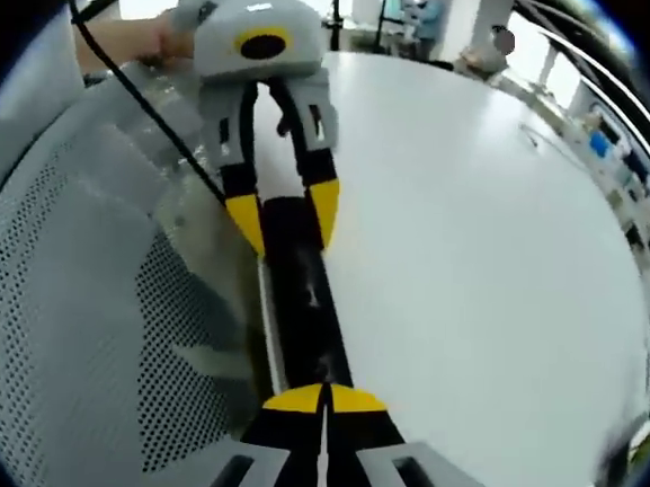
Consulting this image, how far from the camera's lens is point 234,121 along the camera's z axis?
13.1 centimetres

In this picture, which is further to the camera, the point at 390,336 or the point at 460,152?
the point at 460,152

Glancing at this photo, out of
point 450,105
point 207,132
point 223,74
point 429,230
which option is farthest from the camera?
point 450,105

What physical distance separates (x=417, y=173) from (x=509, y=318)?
0.170m

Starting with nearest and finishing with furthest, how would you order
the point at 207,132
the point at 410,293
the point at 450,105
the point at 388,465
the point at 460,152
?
the point at 388,465
the point at 207,132
the point at 410,293
the point at 460,152
the point at 450,105

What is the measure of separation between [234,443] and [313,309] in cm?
9.4

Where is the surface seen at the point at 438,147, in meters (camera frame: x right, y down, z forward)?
(0.148, -0.130, 0.270)

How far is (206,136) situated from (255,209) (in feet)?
0.198

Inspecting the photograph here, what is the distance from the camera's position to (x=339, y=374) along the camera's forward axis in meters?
0.116

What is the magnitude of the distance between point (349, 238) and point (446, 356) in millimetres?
114

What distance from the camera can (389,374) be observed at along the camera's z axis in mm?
131

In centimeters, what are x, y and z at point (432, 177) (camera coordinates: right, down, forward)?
(11.4, -7.3, 23.3)

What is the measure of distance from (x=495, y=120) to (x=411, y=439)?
59.9cm

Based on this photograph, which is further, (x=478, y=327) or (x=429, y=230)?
(x=429, y=230)

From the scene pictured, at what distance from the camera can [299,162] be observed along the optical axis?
0.152 metres

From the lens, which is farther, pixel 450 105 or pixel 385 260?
pixel 450 105

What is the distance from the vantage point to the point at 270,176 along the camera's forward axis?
0.216 meters

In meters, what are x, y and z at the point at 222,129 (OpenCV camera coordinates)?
(-0.065, -0.076, 0.132)

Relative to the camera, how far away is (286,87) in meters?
0.131

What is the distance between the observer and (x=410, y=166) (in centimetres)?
23.9

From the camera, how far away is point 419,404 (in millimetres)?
119

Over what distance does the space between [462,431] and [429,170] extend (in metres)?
0.248

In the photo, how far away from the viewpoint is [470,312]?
6.08 inches
